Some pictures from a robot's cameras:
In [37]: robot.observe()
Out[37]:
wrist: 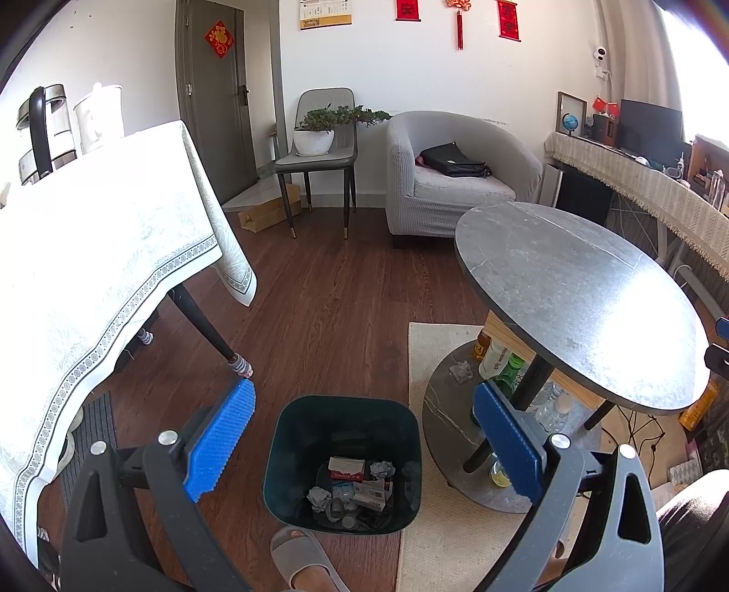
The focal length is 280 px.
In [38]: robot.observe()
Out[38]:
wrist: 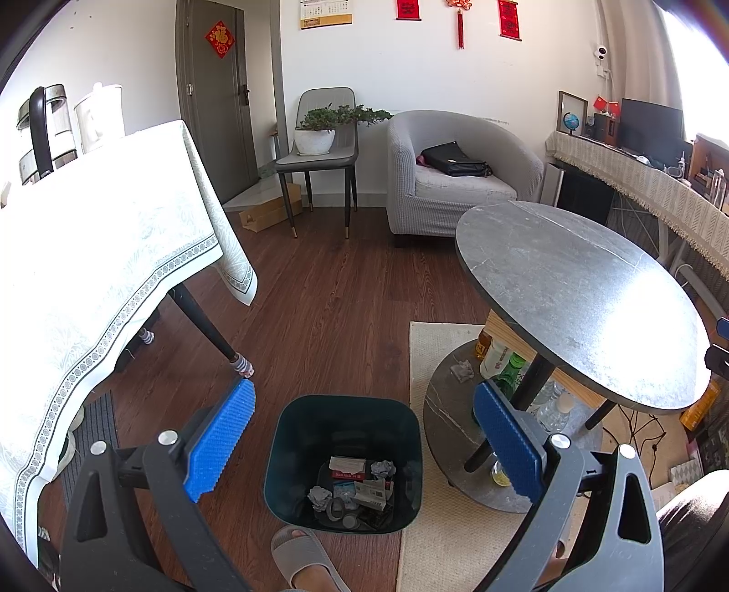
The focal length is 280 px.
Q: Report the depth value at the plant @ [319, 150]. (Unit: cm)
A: 130.7 cm
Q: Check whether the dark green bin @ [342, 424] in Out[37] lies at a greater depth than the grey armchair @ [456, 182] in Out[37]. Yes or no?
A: no
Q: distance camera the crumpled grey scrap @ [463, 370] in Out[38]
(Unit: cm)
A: 63.8 cm
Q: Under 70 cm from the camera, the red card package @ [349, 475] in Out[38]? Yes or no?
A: yes
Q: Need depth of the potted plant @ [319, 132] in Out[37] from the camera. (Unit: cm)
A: 120.7 cm
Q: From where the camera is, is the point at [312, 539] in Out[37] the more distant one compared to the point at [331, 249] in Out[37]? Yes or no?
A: no
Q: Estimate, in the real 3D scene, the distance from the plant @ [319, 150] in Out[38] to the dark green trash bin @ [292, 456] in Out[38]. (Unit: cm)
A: 138.1 cm
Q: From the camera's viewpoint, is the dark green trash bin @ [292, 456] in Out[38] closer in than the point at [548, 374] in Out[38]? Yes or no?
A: no
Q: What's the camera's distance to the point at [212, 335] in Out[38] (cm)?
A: 65.0 cm
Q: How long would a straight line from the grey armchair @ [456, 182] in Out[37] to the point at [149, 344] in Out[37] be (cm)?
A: 147.5 cm
